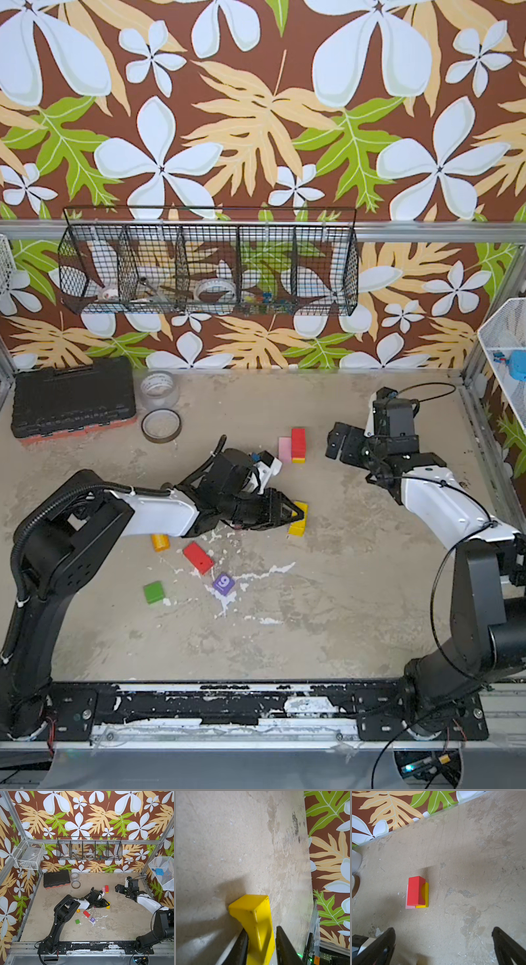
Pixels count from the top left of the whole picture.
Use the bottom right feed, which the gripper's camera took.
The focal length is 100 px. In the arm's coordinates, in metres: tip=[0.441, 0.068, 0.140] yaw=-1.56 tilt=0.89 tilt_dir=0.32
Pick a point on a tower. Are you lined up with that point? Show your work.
Tower: pixel (417, 891)
Where the gripper would land if lowered straight down: (463, 924)
Offset right in the image ~ -0.089 m
Offset up in the image ~ 0.063 m
Image right, in the arm's axes = (cos(yaw), sin(yaw)) = (cos(-1.56), sin(-1.56)) = (0.011, -1.000)
Image up, in the arm's axes = (-sin(yaw), cos(yaw)) = (1.000, 0.011)
Move = offset right * image right + offset up * image up = -0.089 * (0.011, -1.000) + 0.063 * (1.000, 0.011) = (0.062, 0.090) m
New position = tip + move = (0.441, 0.068) + (0.062, 0.090) = (0.503, 0.158) m
Length of the move = sqrt(0.062**2 + 0.090**2) = 0.109 m
Lined up (within 0.02 m)? 0.109 >= 0.02, so no
